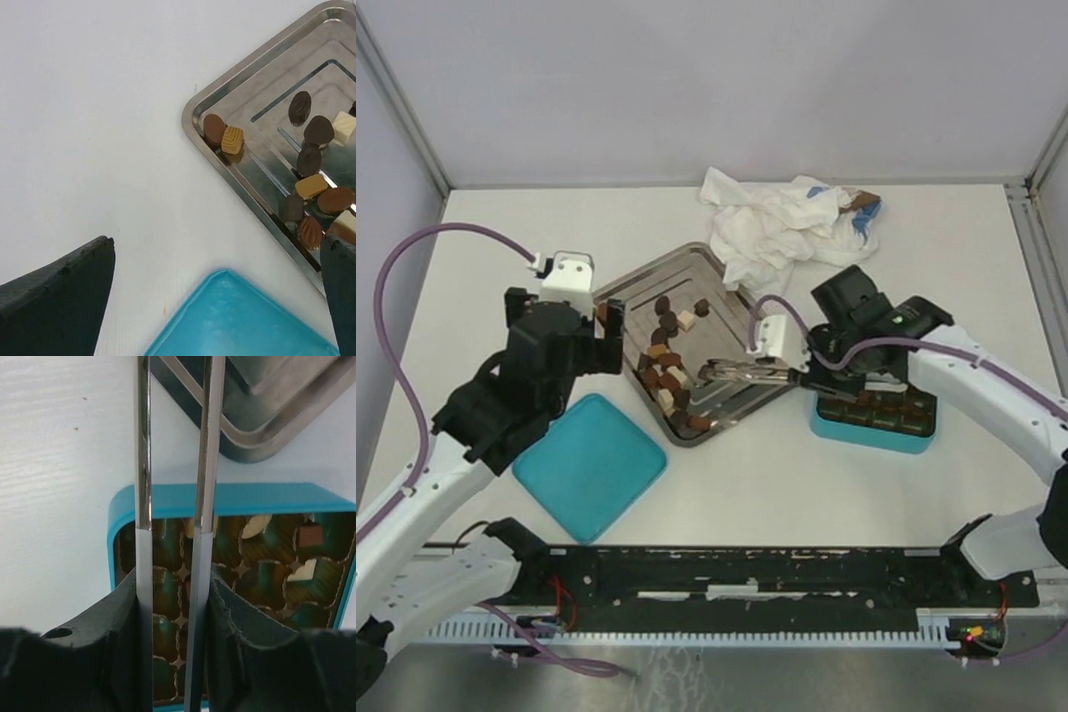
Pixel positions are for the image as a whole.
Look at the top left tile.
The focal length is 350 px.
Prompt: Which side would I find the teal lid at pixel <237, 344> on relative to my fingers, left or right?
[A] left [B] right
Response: [B]

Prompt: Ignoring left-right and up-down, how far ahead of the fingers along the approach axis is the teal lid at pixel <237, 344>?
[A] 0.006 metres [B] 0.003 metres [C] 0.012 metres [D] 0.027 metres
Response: [D]

